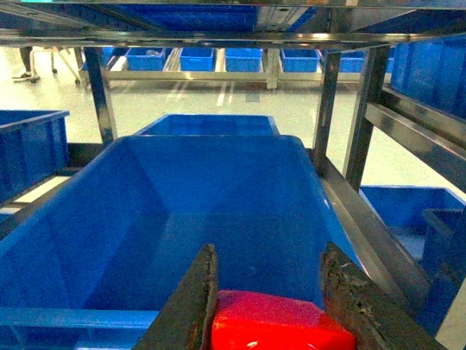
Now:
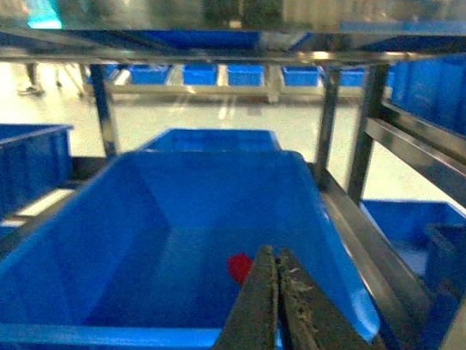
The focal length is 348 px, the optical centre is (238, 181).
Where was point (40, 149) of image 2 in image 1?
[36, 135]
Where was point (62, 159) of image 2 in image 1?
[58, 145]
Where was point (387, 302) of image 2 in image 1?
[386, 288]
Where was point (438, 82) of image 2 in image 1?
[439, 66]
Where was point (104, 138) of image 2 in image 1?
[101, 125]
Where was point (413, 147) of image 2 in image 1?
[414, 132]
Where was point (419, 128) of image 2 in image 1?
[419, 112]
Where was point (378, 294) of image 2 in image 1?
[378, 280]
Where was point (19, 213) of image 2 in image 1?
[15, 199]
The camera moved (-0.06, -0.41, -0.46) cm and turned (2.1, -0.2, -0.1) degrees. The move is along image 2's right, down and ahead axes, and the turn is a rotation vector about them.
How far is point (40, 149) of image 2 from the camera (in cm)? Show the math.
In image 1: (36, 135)
Lens distortion: small
Without the rotation = (36, 135) rotated by (-2.1, 0.2, 0.1) degrees = (39, 148)
Shift in x = 39 - 40 = -1 px, too small to triangulate
Depth by eye: about 95.9 cm
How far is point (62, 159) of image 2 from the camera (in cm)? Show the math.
In image 1: (58, 145)
Lens distortion: small
Without the rotation = (58, 145) rotated by (-2.1, 0.2, 0.1) degrees = (60, 158)
Shift in x = 60 - 62 = -2 px, too small to triangulate
Depth by eye: about 107.8 cm
